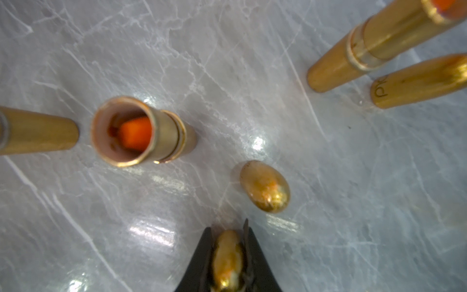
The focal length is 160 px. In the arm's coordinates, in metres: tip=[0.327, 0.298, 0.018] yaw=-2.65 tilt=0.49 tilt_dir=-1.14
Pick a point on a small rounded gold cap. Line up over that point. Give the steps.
Small rounded gold cap: pixel (227, 256)
Going straight down, the gripper lands at: (229, 236)
Error right in the picture ≈ -0.001 m
Error up in the picture ≈ 0.000 m
Picture right, in the arm's axes = (cos(yaw), sin(yaw)) = (cos(-2.65), sin(-2.65)) = (-0.882, -0.472)
Picture up, in the arm's axes = (-sin(yaw), cos(yaw)) = (0.472, -0.882)
Move = error right × picture right + error up × picture up = -0.001 × (-0.882, -0.472) + 0.000 × (0.472, -0.882) = (0.001, 0.000) m
Goal = tip + move = (0.327, 0.298) + (0.001, 0.000) = (0.328, 0.298) m
Length of the move = √(0.001² + 0.000²) = 0.001 m
Lined up before the move (within 0.02 m)? 0.001 < 0.02, so yes
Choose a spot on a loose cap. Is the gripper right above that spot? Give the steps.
Loose cap: pixel (264, 187)
Going straight down, the gripper lands at: (229, 236)
Error right in the picture ≈ 0.013 m
Error up in the picture ≈ 0.033 m
Picture right, in the arm's axes = (cos(yaw), sin(yaw)) = (cos(-2.65), sin(-2.65)) = (-0.882, -0.472)
Picture up, in the arm's axes = (-sin(yaw), cos(yaw)) = (0.472, -0.882)
Move = error right × picture right + error up × picture up = 0.013 × (-0.882, -0.472) + 0.033 × (0.472, -0.882) = (0.004, -0.035) m
Goal = tip + move = (0.327, 0.298) + (0.004, -0.035) = (0.331, 0.263) m
Length of the move = √(0.004² + (-0.035)²) = 0.035 m
Lined up (within 0.02 m)? 0.035 ≥ 0.02, so no
